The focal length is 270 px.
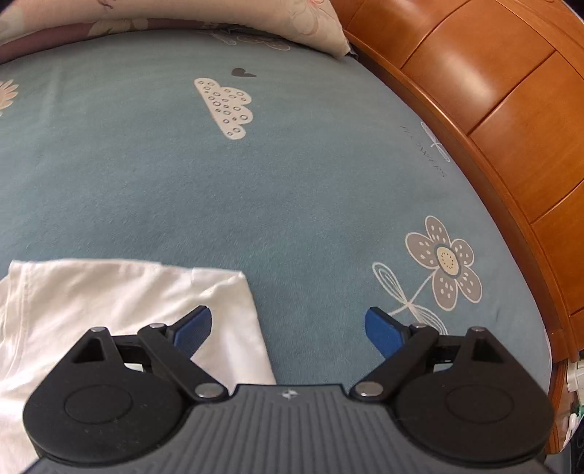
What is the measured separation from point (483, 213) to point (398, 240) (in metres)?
0.342

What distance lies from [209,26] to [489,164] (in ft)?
2.273

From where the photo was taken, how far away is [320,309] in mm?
220

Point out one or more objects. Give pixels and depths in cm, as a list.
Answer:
- wooden headboard (493, 109): 43.4 cm

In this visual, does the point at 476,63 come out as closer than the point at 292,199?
No

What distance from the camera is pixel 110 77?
0.830 feet

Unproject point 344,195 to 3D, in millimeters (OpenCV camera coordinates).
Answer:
(63, -58, 302)

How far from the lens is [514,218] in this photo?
0.453 meters

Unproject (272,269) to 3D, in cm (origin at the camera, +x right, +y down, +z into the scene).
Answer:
(-1.3, 1.9, 21.9)

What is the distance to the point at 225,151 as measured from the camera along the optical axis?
0.260m

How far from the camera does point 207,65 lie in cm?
33.8

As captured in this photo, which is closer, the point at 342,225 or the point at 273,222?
the point at 273,222

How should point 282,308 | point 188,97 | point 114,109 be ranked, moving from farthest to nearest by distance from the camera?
point 188,97
point 114,109
point 282,308

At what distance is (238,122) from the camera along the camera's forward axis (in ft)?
0.955

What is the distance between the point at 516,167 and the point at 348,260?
52.1 cm

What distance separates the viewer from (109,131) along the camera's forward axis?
0.215m

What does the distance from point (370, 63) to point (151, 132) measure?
2.236ft

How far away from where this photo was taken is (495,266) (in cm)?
39.1
